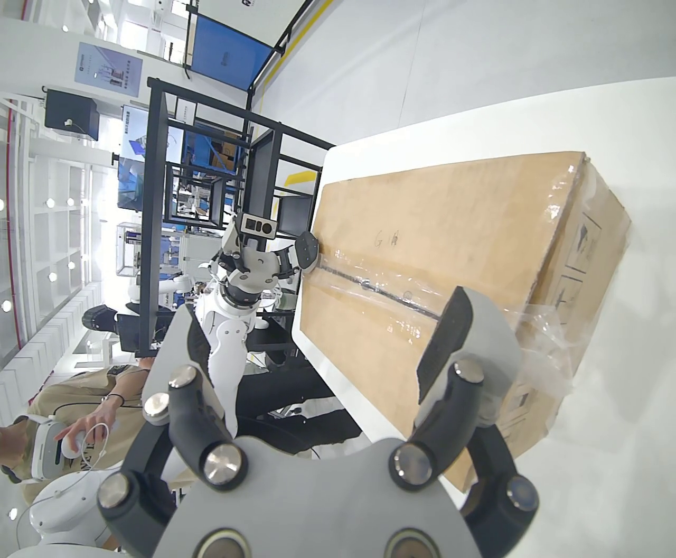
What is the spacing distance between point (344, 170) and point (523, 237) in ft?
1.763

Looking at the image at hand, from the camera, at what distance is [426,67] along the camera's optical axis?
1.131m

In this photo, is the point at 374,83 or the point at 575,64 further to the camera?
the point at 374,83

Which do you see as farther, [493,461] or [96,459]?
[96,459]

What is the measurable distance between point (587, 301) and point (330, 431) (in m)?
0.952

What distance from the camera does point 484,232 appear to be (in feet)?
0.579

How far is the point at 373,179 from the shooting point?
0.288 metres

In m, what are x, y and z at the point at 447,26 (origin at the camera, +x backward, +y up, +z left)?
(-1.074, 1.191, -0.542)

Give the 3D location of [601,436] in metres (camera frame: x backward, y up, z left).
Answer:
(-0.222, -0.149, -0.261)

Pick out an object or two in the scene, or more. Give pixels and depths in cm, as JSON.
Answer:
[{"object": "box", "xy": [448, 232], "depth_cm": 20.1}]

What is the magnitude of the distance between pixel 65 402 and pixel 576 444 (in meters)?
1.178

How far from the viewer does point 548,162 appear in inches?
5.67

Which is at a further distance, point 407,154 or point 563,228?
point 407,154

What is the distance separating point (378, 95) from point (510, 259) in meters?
1.597

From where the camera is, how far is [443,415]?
0.225 ft

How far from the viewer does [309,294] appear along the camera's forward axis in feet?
1.343

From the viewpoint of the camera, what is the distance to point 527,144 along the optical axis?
0.287 m

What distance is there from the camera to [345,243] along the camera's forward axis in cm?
32.6
